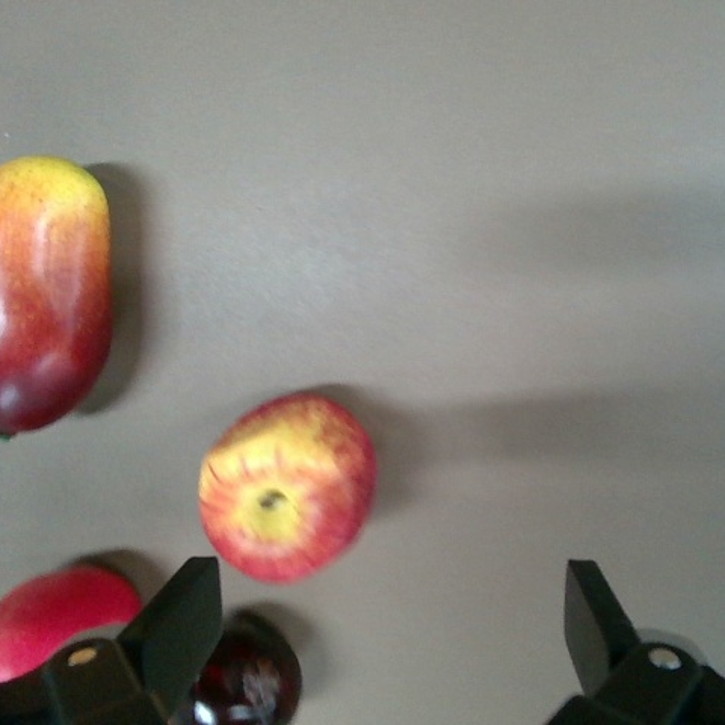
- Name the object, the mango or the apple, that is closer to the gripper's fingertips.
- The apple.
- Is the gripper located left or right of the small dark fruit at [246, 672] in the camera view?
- Right.
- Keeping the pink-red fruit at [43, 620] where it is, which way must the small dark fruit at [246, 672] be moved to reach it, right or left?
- Left.
